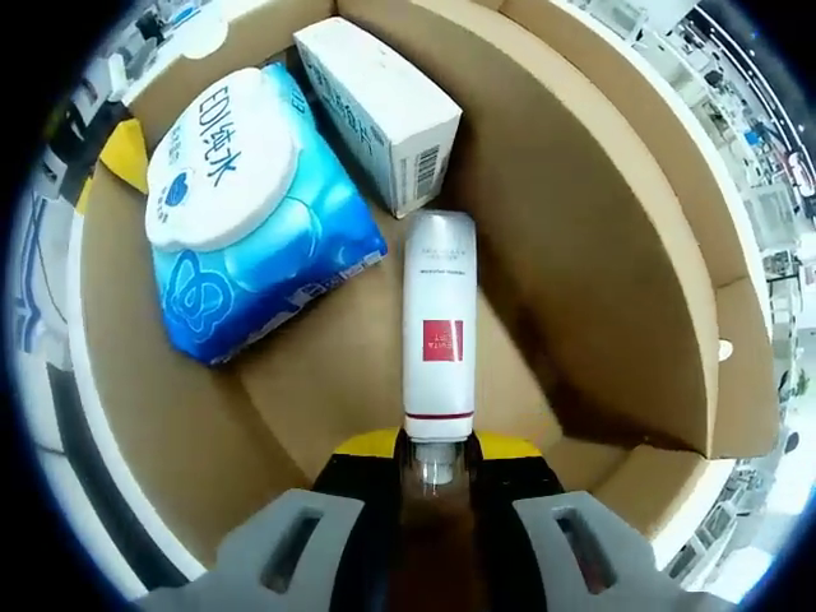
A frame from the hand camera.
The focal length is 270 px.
- width of the red label near (x=443, y=338) in scene: 14 mm.
- the red label near (x=443, y=338) camera distance: 98 mm.
- measured depth of the white carton near (x=395, y=120): 67 mm.
